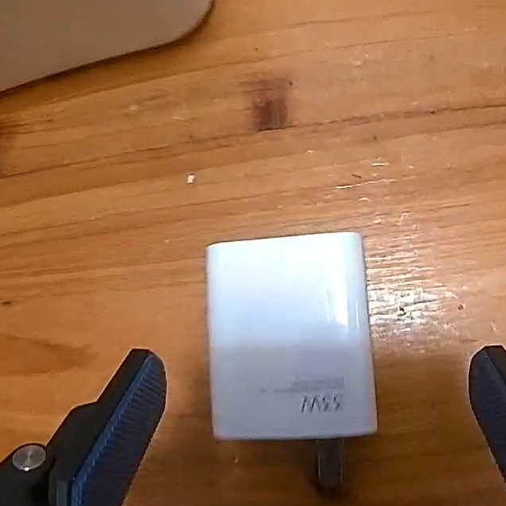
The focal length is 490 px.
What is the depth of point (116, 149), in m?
0.172
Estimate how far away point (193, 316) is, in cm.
15.2
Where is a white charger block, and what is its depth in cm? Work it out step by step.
Location: (289, 335)
Edge pixels: (209, 369), (373, 360)
Apparent size = √((373 - 209)² + (369 - 360)²) = 164 px
Real size ≈ 4.3 cm
Depth = focal length · real size / apparent size = 490 · 4.3 / 164 = 12.8 cm
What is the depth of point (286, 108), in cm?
16.8
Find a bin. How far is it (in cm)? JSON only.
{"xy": [59, 6], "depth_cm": 14.1}
